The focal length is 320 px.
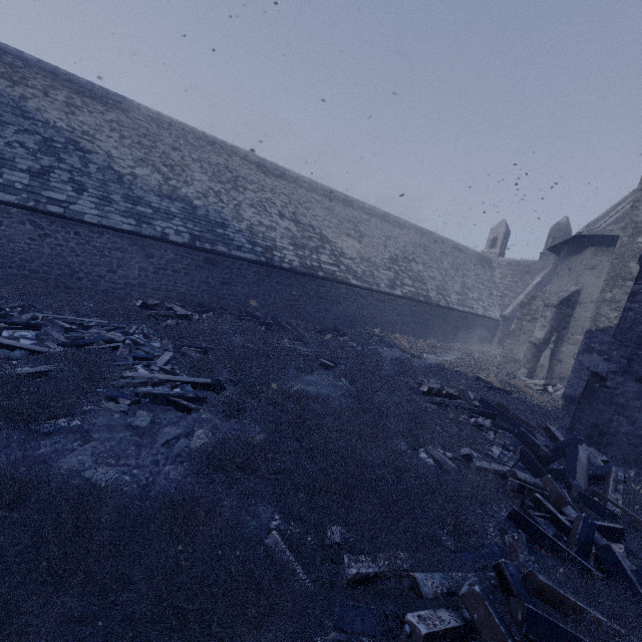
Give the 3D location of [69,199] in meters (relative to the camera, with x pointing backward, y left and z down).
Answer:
(-10.98, 8.60, -4.17)

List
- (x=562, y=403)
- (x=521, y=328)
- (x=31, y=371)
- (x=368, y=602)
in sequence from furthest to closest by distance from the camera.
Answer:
1. (x=521, y=328)
2. (x=562, y=403)
3. (x=31, y=371)
4. (x=368, y=602)

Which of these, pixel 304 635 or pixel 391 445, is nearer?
pixel 304 635

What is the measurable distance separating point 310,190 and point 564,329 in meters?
16.4

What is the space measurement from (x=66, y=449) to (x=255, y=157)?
1935 cm

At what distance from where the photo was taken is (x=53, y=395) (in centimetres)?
446

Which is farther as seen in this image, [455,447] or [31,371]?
[455,447]

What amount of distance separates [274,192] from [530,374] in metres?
16.2

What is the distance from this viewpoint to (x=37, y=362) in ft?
18.2

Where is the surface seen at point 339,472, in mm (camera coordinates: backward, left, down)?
(-3957, -229, 1873)

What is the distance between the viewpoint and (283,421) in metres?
5.35

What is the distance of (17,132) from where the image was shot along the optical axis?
11.3m

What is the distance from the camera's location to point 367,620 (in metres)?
2.44

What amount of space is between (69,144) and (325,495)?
15539 mm

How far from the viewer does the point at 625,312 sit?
7.45 meters

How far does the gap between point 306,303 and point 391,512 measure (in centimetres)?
1330

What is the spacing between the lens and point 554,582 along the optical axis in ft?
10.7

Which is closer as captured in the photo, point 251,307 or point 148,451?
point 148,451

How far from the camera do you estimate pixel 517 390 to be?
11.5m

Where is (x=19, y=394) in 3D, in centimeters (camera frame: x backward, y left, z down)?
(-445, 418, 102)

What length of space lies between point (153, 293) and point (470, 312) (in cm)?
2081

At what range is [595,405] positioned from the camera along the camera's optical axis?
7305 millimetres

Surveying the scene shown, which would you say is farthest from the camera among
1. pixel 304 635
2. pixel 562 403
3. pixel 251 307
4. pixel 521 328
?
pixel 521 328
